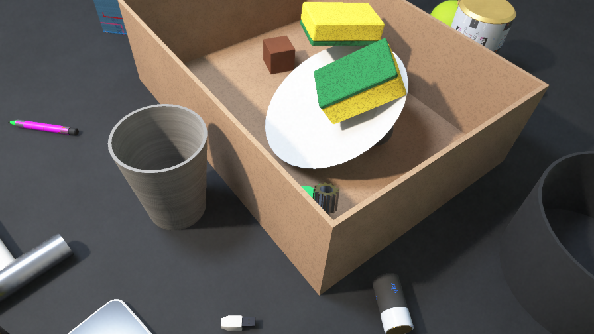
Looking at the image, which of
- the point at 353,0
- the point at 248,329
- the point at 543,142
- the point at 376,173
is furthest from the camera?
the point at 353,0

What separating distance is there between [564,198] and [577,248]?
0.180ft

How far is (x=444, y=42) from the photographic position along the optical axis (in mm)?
536

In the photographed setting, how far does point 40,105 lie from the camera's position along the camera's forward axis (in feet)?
1.895

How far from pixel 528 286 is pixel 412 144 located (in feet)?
0.707

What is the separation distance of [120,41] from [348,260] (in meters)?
0.504

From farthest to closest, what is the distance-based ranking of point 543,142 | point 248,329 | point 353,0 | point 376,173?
point 353,0 → point 543,142 → point 376,173 → point 248,329

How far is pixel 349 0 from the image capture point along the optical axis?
63.8 centimetres

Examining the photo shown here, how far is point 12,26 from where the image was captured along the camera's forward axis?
69.0 cm

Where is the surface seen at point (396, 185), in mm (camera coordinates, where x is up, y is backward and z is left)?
(-15, -362, -82)

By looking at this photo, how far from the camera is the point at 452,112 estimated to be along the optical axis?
0.576m

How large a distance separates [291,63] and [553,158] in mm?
370

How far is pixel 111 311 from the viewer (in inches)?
15.57

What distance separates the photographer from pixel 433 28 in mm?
541

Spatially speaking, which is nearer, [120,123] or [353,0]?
[120,123]

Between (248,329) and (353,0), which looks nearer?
(248,329)

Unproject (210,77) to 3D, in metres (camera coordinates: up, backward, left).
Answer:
(0.128, -0.627, 0.123)

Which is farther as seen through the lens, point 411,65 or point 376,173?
point 411,65

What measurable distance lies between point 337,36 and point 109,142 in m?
0.287

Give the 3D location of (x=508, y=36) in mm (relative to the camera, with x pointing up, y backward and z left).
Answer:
(219, -738, -356)

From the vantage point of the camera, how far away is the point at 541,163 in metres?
0.551

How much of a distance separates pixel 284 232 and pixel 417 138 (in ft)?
0.790

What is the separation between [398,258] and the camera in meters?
0.454
